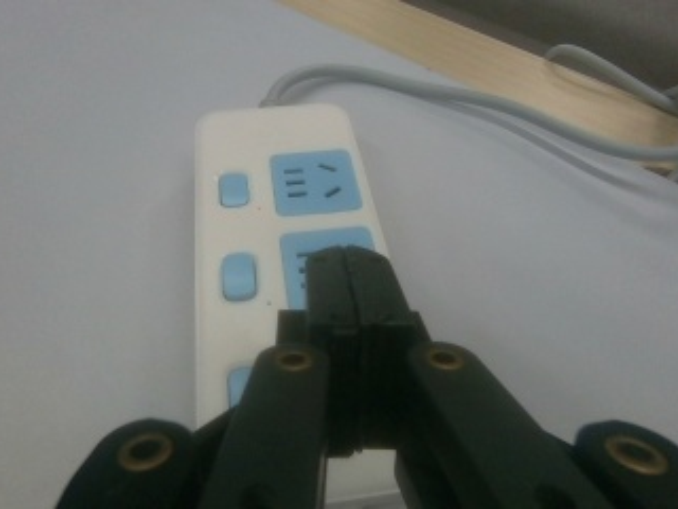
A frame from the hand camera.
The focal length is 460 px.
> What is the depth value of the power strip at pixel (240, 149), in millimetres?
197mm
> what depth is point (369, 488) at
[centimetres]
12.7cm
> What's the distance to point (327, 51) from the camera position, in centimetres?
29.3cm
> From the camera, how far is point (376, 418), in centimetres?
8.2cm
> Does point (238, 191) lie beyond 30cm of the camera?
nope
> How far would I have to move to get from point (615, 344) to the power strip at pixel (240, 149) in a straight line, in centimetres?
17.4cm
